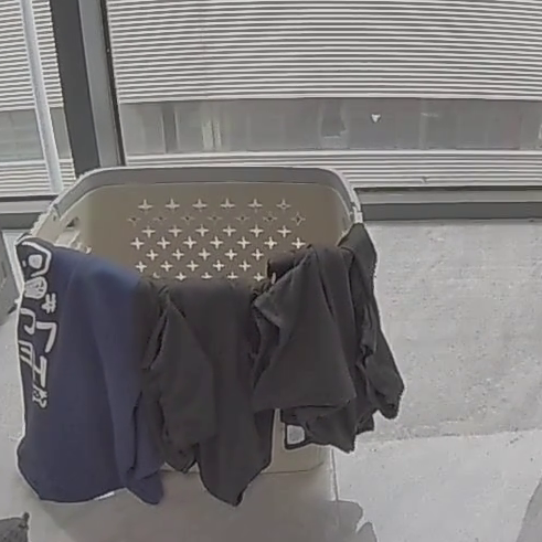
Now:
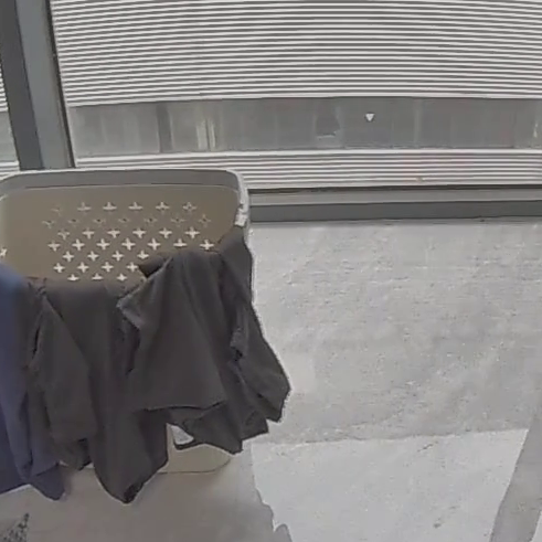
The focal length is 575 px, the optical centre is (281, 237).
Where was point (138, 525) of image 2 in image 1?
[239, 527]
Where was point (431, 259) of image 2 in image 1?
[488, 259]
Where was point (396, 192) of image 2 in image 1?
[447, 192]
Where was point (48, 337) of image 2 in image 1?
[171, 337]
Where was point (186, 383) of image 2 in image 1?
[320, 382]
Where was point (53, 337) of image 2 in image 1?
[177, 337]
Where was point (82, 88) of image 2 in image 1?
[135, 85]
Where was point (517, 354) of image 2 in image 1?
out of view
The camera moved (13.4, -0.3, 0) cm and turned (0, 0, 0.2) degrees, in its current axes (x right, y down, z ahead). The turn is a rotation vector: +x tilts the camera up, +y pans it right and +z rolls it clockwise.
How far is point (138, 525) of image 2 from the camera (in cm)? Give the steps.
Match in image 1: (239, 527)
Lens distortion: too large to triangulate
Estimated depth ≈ 67.9 cm
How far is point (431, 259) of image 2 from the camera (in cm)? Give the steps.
Match in image 1: (488, 259)
Lens distortion: too large to triangulate
Estimated depth ≈ 124.9 cm
